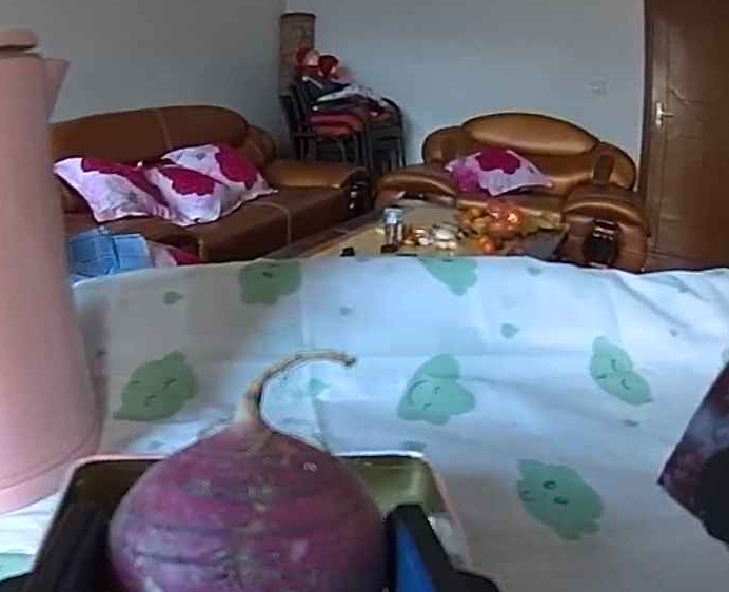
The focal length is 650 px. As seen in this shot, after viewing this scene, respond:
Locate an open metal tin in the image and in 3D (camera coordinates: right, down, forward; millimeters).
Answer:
(428,485), at (28, 76, 255)

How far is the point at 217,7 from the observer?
380.9cm

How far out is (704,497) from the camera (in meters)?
0.106

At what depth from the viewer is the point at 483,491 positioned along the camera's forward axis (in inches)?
12.41

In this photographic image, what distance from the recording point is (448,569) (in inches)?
3.70

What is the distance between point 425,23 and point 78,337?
4455mm

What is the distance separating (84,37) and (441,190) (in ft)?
6.720

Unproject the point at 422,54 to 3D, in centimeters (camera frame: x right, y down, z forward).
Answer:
(46.1, -170.7, 434.4)

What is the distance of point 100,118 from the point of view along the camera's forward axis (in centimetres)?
279.1

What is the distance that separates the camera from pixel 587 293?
0.479m

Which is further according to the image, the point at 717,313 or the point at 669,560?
the point at 717,313

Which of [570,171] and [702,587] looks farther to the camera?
[570,171]

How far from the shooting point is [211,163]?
3.014 metres

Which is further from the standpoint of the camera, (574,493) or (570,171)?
(570,171)

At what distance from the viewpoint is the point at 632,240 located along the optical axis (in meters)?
3.223

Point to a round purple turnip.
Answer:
[249, 543]

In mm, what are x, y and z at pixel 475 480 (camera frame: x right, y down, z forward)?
(60, 94, 323)

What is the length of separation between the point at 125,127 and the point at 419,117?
2250 mm

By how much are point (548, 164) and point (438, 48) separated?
3.995ft
